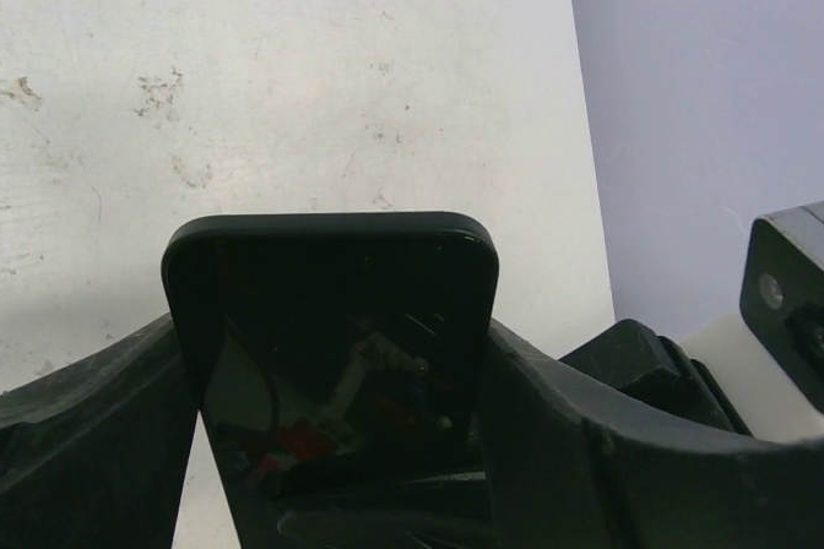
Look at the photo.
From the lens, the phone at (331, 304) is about 113 millimeters away.
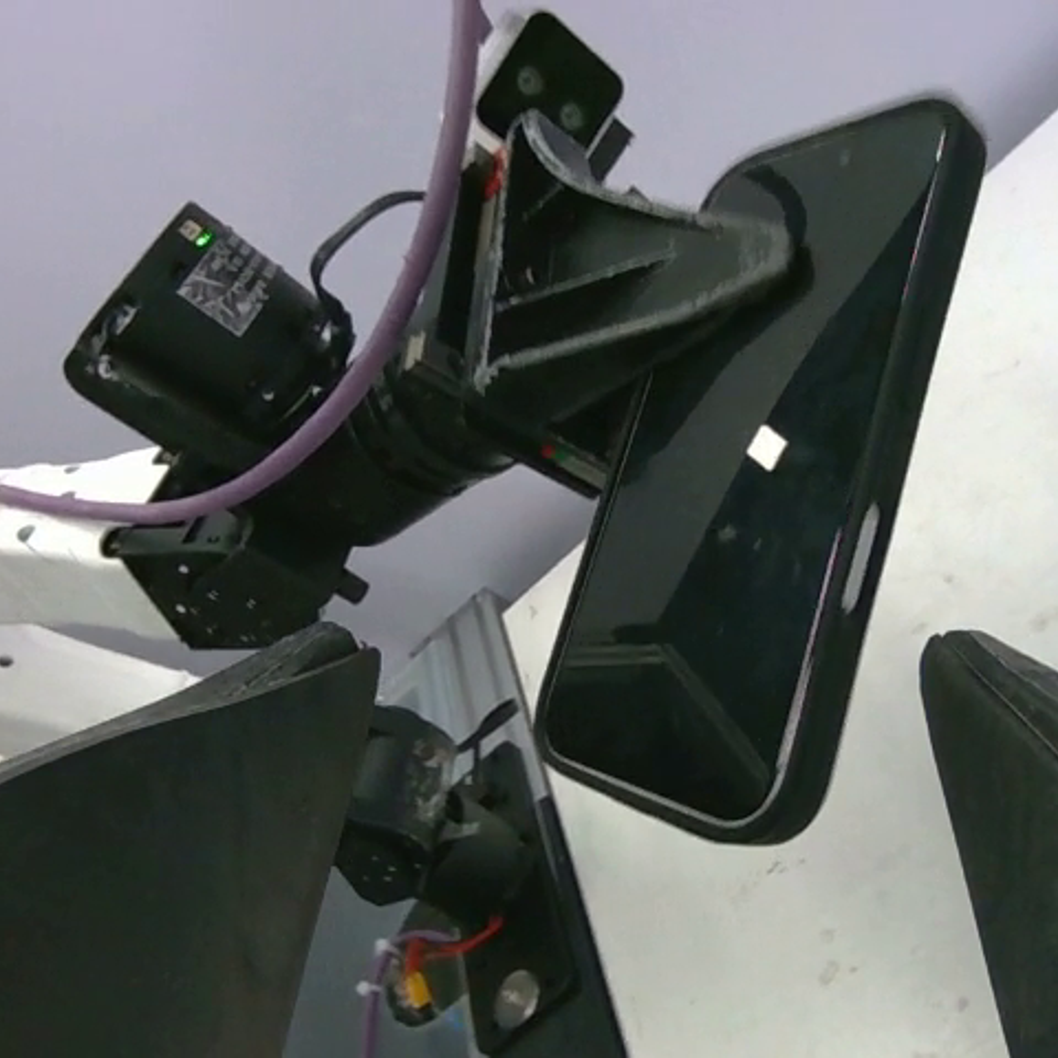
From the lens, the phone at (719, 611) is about 181 millimeters away.
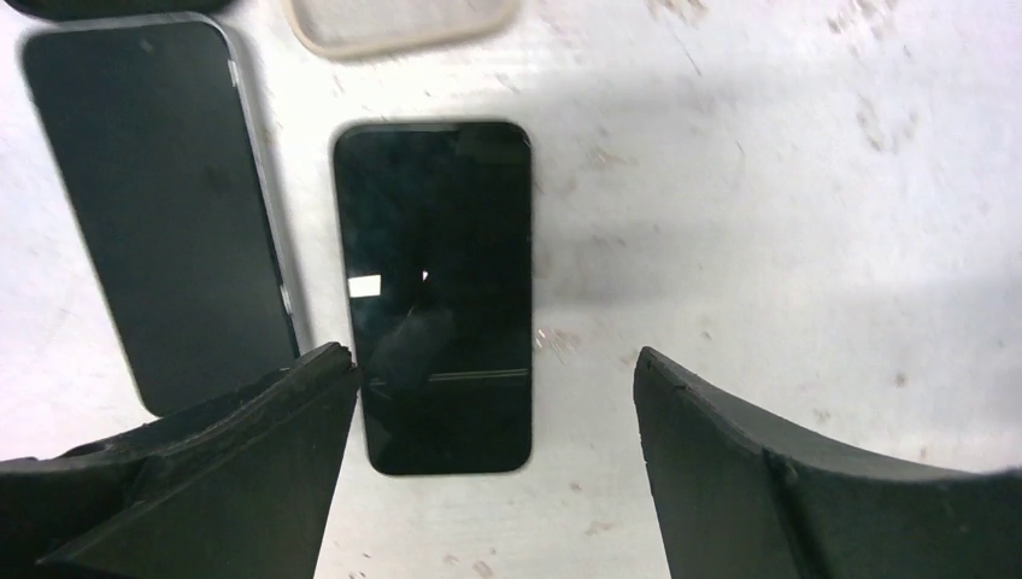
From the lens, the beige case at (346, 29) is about 179 millimeters away.
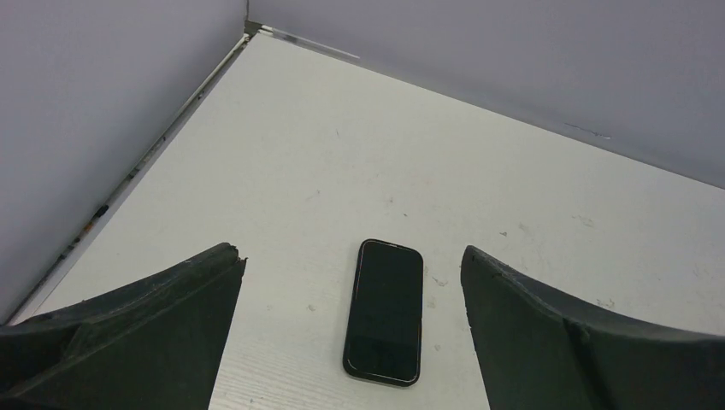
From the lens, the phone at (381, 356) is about 354 millimeters away.
